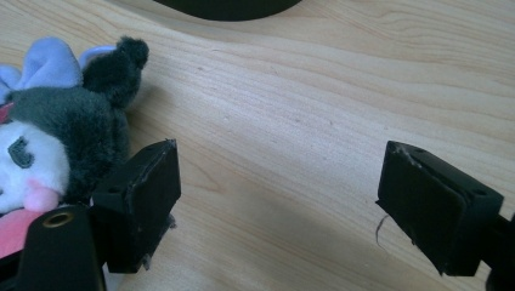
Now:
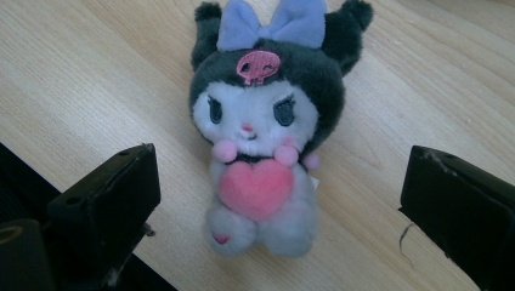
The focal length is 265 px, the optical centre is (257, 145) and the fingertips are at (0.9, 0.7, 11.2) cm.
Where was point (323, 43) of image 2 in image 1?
[84, 80]
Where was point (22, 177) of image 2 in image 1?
out of view
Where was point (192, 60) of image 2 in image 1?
out of view
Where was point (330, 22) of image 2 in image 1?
[95, 61]
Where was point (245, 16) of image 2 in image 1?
[3, 76]
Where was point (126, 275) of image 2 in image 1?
out of view
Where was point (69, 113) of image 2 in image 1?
out of view
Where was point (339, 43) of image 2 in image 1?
[102, 77]
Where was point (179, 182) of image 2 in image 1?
out of view
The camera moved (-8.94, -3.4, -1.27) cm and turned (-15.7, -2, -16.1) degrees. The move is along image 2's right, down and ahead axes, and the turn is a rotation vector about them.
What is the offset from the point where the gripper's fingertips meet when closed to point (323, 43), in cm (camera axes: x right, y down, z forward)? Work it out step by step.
Match in image 1: (84, 80)
Lens distortion: small
Corrected for the turn = (84, 80) rotated by (15.7, 2, 16.1) degrees = (112, -54)
Disparity in x = 112 − 323 = -211 px
Pixels from centre = 112 − 257 = -145 px
Depth = (focal length × move right − pixels from centre × move ahead) ÷ disparity = (265 × (-8.94) − (-145) × (-1.27)) ÷ (-211) = (-2369.1 − 184.15) ÷ (-211) = -2553.25 ÷ (-211) = 12.1 cm
Right of the camera = (x − centre x) × depth ÷ focal length = (323 − 257) × 12.1 ÷ 265 = 3.0 cm
Down from the camera = (y − centre y) × depth ÷ focal length = (43 − 145) × 12.1 ÷ 265 = -4.7 cm
Offset = (right, down, depth) − fingertips = (3.0, -4.7, 12.1) − (0.9, 0.7, 11.2) = (2.1, -5.4, 0.9) cm
Between the fingers? no
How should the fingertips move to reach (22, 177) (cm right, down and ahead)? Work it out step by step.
Match in image 1: out of view, so can't triangulate
Estimated depth ≈ 15.5 cm
Right of the camera ≈ -13.9 cm
Down from the camera ≈ 1.9 cm
Offset = (right, down, depth) − fingertips = (-13.9, 1.9, 15.5) − (0.9, 0.7, 11.2) = (-14.8, 1.2, 4.3) cm
Between the fingers? no
